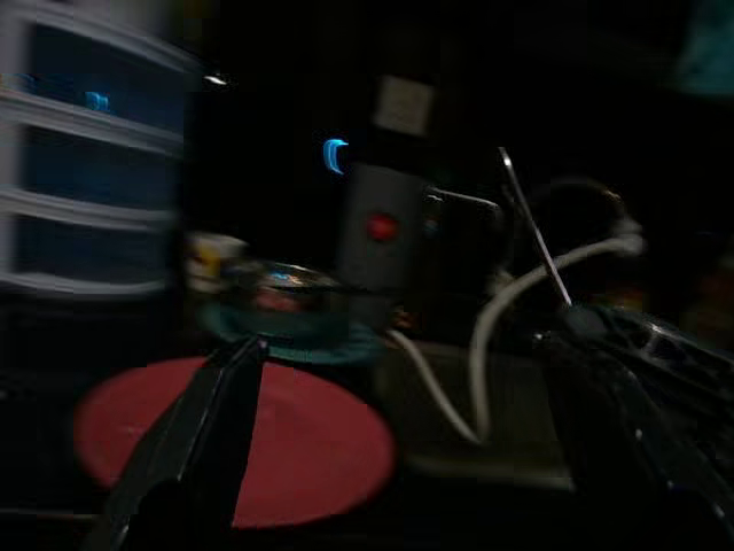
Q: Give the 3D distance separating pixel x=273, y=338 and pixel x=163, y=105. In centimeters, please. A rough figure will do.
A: 34
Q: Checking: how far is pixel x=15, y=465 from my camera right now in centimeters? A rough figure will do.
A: 29
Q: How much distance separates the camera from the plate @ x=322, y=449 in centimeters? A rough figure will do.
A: 36
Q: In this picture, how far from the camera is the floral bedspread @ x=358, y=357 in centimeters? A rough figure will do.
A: No floral bedspread in this image.
